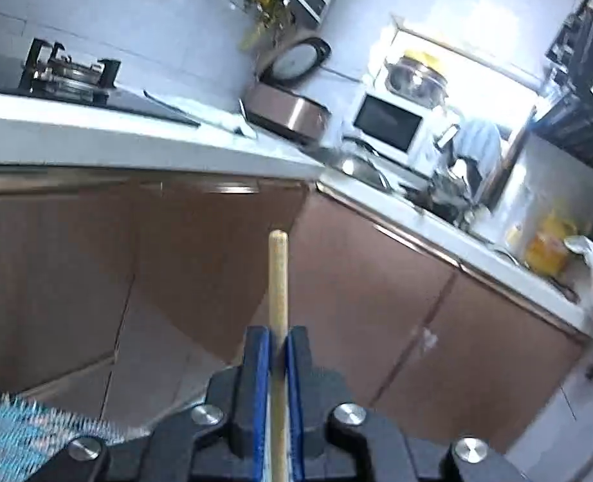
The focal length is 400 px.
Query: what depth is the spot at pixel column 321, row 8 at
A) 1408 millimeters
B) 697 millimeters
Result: A
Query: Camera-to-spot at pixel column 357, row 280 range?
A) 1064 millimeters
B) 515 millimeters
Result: A
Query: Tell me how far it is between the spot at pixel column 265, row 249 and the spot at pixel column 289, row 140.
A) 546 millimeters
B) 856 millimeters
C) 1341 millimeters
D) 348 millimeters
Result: A
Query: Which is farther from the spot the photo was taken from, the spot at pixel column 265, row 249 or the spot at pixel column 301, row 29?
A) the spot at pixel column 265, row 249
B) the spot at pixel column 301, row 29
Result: B
